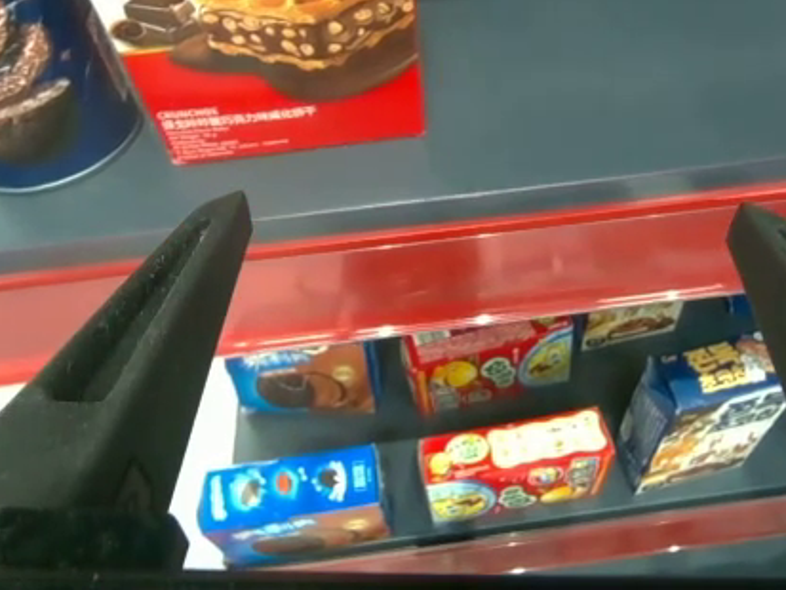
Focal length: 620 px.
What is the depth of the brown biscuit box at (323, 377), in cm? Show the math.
Physical size ≈ 11.9 cm
Endpoints: (233, 377), (377, 377)
Size in pixels = 377 - 233 = 144 px
Distance from the camera = focal length * physical size / size in pixels = 620 * 11.9 / 144 = 51.2 cm
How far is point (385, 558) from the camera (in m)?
0.470
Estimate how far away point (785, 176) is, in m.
0.209
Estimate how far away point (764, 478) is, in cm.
48.4
